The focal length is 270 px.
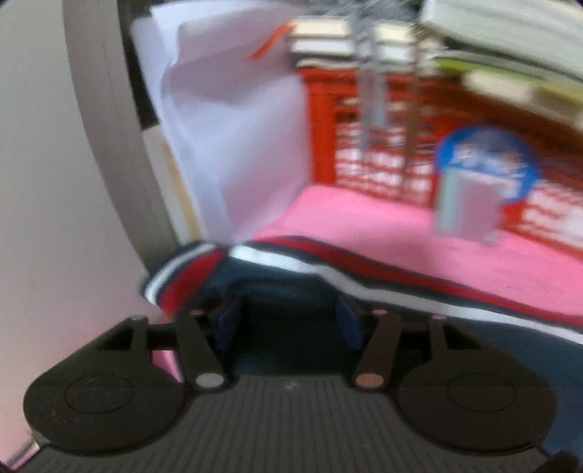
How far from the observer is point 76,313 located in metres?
0.13

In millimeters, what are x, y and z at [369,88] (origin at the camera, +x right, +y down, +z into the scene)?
(64, -123, 198)

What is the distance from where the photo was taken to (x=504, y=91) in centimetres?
11.6

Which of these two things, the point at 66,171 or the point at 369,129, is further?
the point at 369,129

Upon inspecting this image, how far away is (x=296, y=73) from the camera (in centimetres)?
23.5

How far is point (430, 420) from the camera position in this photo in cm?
4.2

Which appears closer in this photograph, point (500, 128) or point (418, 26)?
point (418, 26)

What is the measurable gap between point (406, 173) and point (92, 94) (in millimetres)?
265

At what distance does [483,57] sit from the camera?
122mm

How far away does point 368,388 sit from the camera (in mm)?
57

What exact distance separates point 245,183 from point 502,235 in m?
0.25

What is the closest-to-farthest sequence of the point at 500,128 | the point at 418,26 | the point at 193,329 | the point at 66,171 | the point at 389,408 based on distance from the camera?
the point at 389,408 → the point at 193,329 → the point at 66,171 → the point at 418,26 → the point at 500,128

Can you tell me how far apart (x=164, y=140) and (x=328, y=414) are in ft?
0.60

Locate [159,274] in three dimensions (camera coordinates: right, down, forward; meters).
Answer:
(-0.092, 0.027, 0.171)

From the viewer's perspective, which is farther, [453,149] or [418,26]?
[453,149]

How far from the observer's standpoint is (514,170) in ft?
0.60

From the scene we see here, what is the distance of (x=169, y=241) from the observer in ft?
0.61

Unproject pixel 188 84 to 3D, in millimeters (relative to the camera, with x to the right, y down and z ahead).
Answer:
(-70, -103, 155)

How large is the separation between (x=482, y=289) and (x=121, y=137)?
274 millimetres

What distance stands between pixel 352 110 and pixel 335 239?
0.12 meters

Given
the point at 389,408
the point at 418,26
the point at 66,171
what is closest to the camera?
the point at 389,408

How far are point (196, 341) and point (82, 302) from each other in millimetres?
116

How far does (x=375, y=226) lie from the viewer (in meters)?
0.24
